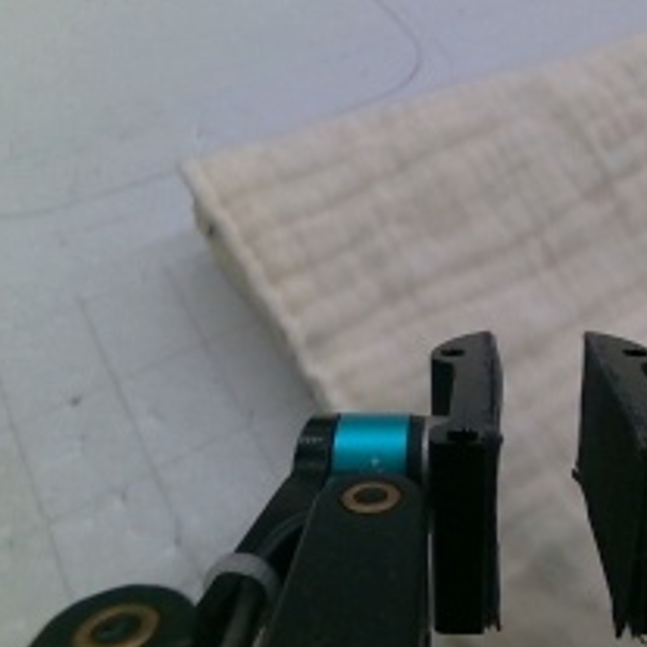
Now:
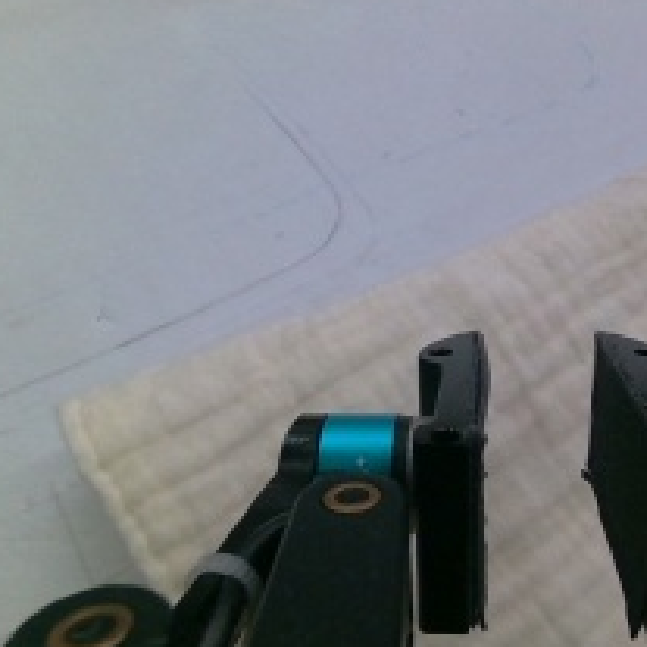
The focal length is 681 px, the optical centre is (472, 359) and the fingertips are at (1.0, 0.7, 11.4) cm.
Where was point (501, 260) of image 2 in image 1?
[584, 69]
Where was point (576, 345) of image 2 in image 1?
out of view
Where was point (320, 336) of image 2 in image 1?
[417, 114]
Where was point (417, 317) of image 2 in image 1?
[506, 107]
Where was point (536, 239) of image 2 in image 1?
[617, 51]
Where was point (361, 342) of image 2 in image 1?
[455, 122]
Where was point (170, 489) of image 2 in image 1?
[284, 226]
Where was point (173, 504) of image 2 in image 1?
[287, 240]
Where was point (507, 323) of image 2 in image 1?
[591, 119]
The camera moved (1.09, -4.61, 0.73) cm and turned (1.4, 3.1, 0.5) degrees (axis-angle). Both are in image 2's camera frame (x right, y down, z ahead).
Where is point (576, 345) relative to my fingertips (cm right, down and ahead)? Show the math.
Same point in image 1: out of view, so can't triangulate
Depth ≈ 17.8 cm
Right of the camera = (x - centre x) * depth / focal length = (576 - 472) * 17.8 / 681 = 2.7 cm
Down from the camera = (y - centre y) * depth / focal length = (345 - 359) * 17.8 / 681 = -0.4 cm
From the fingertips = (right, down, depth) - fingertips = (2.7, -0.4, 17.8) - (1.0, 0.7, 11.4) = (1.7, -1.1, 6.4) cm
Would the fingertips close on that exact spot? no
